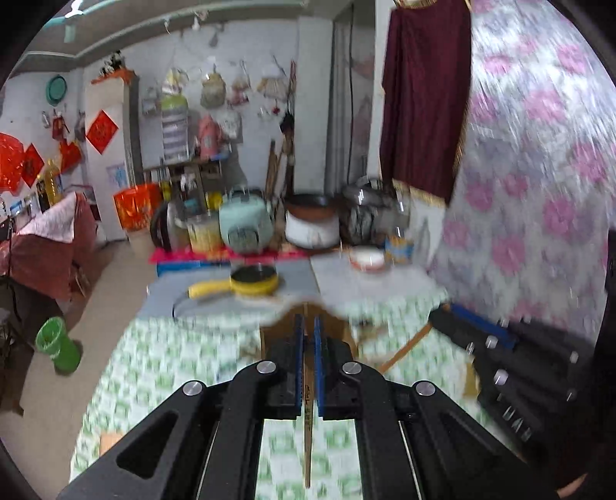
Is pixel [158, 177] nearer the camera than pixel [417, 348], or is it the reverse?
pixel [417, 348]
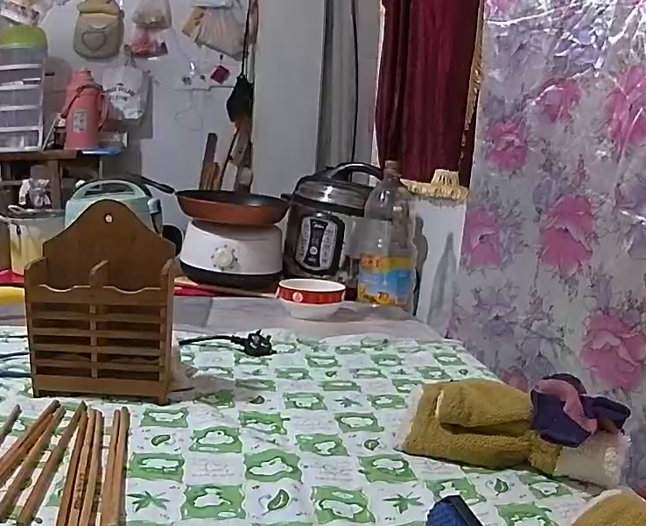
Is pixel [258, 121] nearer the camera than pixel [254, 302], or is it the reverse?
pixel [254, 302]
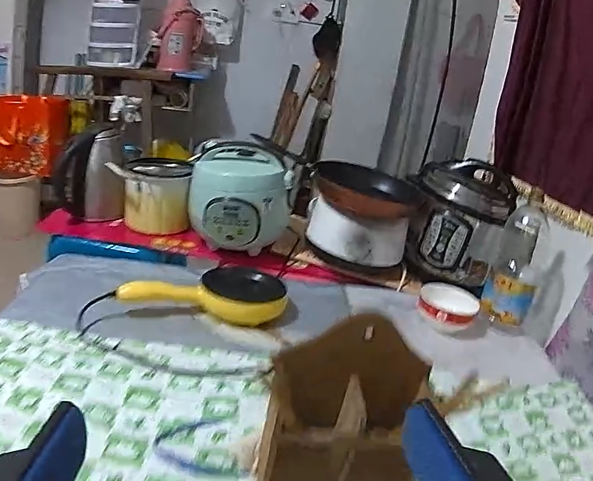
Is pixel [227, 231] nearer the camera than pixel [74, 131], or is it the reverse?
pixel [227, 231]
